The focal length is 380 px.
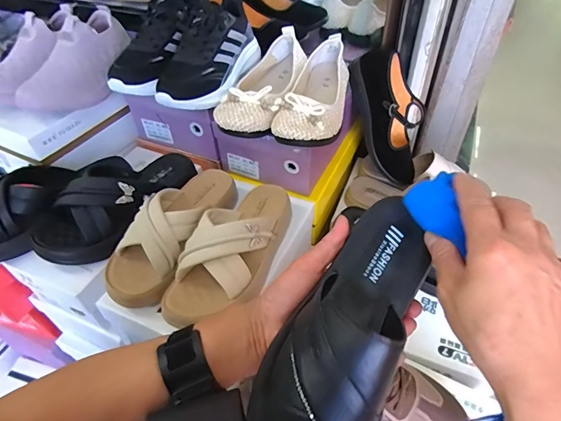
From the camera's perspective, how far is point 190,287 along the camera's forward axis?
1.543ft

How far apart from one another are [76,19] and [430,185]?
59.6 centimetres

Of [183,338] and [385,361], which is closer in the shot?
[385,361]

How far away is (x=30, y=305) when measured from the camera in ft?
2.046

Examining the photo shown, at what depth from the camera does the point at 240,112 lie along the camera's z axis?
53.9 cm

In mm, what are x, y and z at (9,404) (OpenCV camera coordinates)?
(-198, 142, 283)

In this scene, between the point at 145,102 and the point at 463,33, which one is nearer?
the point at 145,102

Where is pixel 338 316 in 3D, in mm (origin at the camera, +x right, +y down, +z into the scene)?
(40, 73, 257)

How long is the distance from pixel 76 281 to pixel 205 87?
328 mm

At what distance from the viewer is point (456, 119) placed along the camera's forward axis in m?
0.917

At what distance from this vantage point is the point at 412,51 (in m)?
0.666

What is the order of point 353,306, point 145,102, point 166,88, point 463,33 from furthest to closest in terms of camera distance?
point 463,33 > point 145,102 > point 166,88 > point 353,306

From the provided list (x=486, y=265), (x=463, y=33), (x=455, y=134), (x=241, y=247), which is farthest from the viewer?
(x=455, y=134)

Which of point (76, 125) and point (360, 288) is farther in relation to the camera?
point (76, 125)

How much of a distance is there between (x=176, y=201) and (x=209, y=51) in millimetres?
233

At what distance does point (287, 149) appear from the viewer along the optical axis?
23.17 inches

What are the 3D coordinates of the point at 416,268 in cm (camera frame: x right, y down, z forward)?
(11.1, 4.8, 30.3)

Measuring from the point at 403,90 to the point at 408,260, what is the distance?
45.5cm

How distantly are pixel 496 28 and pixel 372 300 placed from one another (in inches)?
29.13

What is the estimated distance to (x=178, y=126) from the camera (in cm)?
65.7

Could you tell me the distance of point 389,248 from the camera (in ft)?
1.027

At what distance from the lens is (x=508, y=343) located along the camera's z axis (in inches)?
8.26

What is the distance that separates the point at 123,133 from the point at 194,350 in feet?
1.687
